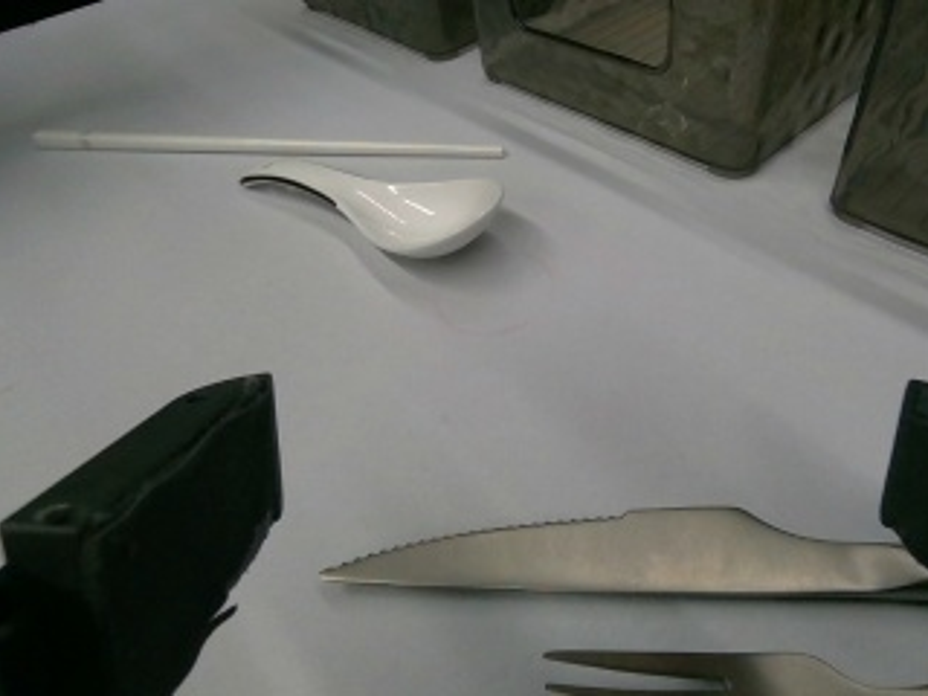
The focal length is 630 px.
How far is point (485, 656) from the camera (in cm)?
13.2
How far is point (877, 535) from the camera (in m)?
0.139
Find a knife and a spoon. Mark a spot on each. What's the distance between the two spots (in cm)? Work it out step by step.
Knife: pixel (706, 552), depth ≈ 14.0 cm
Spoon: pixel (419, 221), depth ≈ 21.5 cm
Difference in the image plane ≈ 11.6 cm
Depth difference = 21.5 − 14.0 = 7.5 cm
Total distance = √(difference in the image plane² + depth difference²) = √(11.6² + 7.5²) = 13.8 cm
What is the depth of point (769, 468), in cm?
15.3
